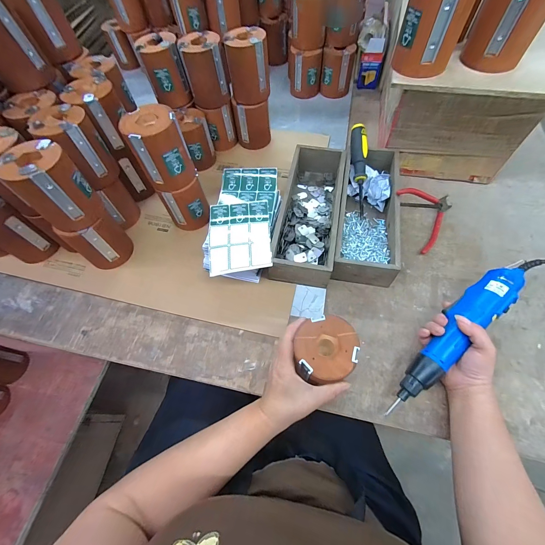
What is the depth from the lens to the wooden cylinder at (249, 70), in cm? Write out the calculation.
Edge pixels: (243, 26), (251, 105)
True size parallel to the image plane ≈ 15.6 cm
Size in pixels = √((251 - 243)² + (105 - 26)²) = 79 px
Focal length ≈ 260 px
Depth = focal length × true size / size in pixels = 260 × 15.6 / 79 = 51.3 cm
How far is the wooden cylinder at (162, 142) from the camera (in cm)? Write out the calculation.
Edge pixels: (140, 106), (182, 188)
True size parallel to the image plane ≈ 14.6 cm
Size in pixels = √((182 - 140)² + (188 - 106)²) = 92 px
Depth = focal length × true size / size in pixels = 260 × 14.6 / 92 = 41.3 cm
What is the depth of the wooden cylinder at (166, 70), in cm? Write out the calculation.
Edge pixels: (153, 32), (173, 109)
True size parallel to the image plane ≈ 16.1 cm
Size in pixels = √((173 - 153)² + (109 - 32)²) = 80 px
Depth = focal length × true size / size in pixels = 260 × 16.1 / 80 = 52.3 cm
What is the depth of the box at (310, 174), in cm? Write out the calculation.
Edge pixels: (320, 147), (297, 284)
True size parallel to the image plane ≈ 26.1 cm
Size in pixels = √((320 - 297)² + (284 - 147)²) = 139 px
Depth = focal length × true size / size in pixels = 260 × 26.1 / 139 = 48.8 cm
